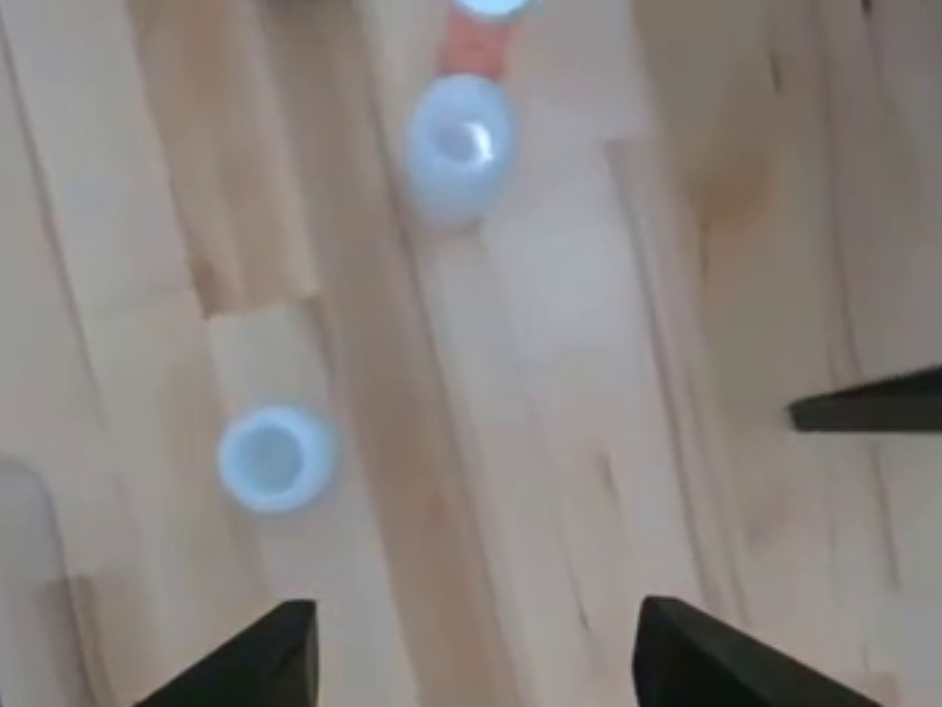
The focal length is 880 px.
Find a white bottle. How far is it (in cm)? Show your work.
Position in the image: (460, 149)
Opposite edges: (406, 149), (514, 149)
Span in the image = 514 - 406 = 108 px
Physical span ≈ 3.2 cm
Distance from the camera = focal length × physical span / span in the image = 880 × 3.2 / 108 = 26.1 cm
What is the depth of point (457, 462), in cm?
32.2
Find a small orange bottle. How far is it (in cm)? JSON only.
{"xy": [479, 41], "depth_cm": 27.3}
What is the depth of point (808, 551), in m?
0.324
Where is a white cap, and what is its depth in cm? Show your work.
Position in the image: (273, 451)
Opposite edges: (278, 406), (278, 511)
Span in the image = 511 - 406 = 105 px
Physical span ≈ 3.3 cm
Distance from the camera = focal length × physical span / span in the image = 880 × 3.3 / 105 = 27.7 cm
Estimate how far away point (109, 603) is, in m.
0.325
